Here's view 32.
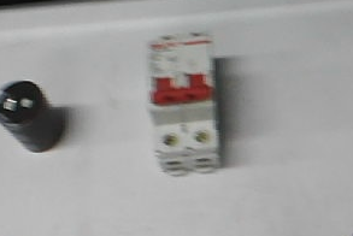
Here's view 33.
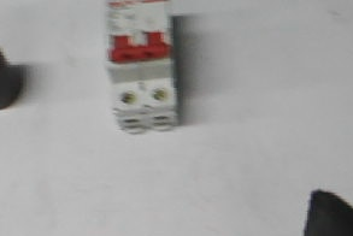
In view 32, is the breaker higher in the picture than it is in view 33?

no

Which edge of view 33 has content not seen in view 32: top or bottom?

bottom

